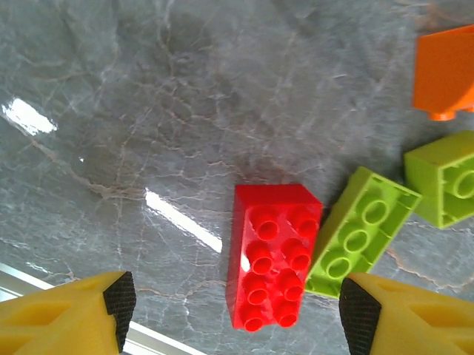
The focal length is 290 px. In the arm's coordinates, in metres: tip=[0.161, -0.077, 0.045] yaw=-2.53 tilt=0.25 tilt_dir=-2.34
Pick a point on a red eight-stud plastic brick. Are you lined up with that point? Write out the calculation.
Red eight-stud plastic brick: at (272, 255)
Where the gripper would land: (215, 222)
Error right in the picture: about 0.020 m
Error up in the picture: about -0.008 m
Picture right, in the arm's axes = (cos(yaw), sin(yaw)) = (cos(-2.53), sin(-2.53)) = (-0.819, -0.574)
Picture up, in the arm's axes = (-sin(yaw), cos(yaw)) = (0.574, -0.819)
Move = error right * picture right + error up * picture up = 0.020 * (-0.819, -0.574) + (-0.008) * (0.574, -0.819) = (-0.021, -0.005) m
Goal = tip + move = (0.161, -0.077) + (-0.021, -0.005) = (0.140, -0.082) m
Length of the move = sqrt((-0.021)^2 + (-0.005)^2) = 0.022 m
Lined up (within 0.02 m)? 0.022 >= 0.02, so no
